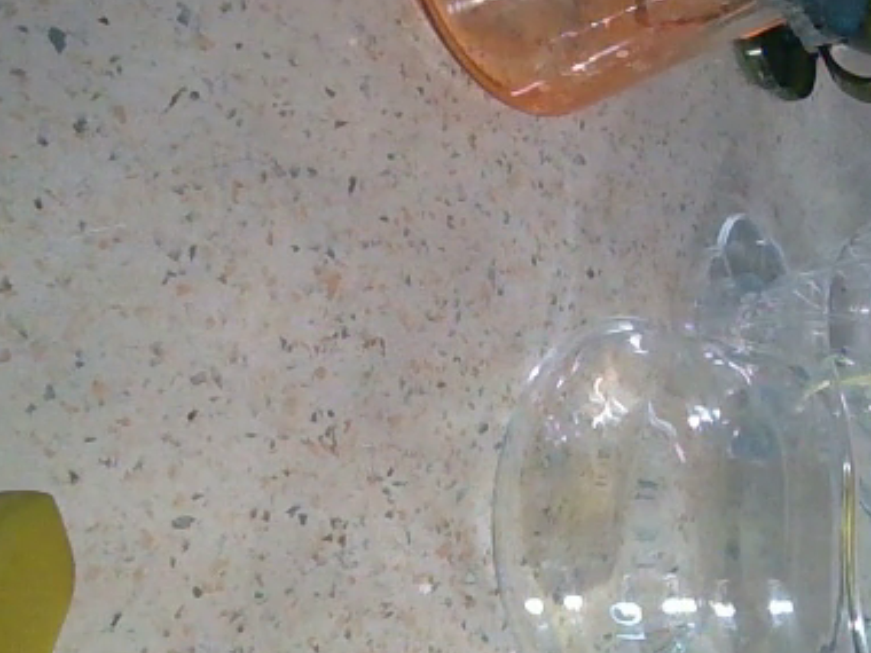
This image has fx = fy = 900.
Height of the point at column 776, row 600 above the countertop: 76 mm
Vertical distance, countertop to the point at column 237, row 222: 0 mm
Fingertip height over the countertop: 97 mm
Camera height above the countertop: 157 mm
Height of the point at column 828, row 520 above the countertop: 89 mm
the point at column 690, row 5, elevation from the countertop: 69 mm
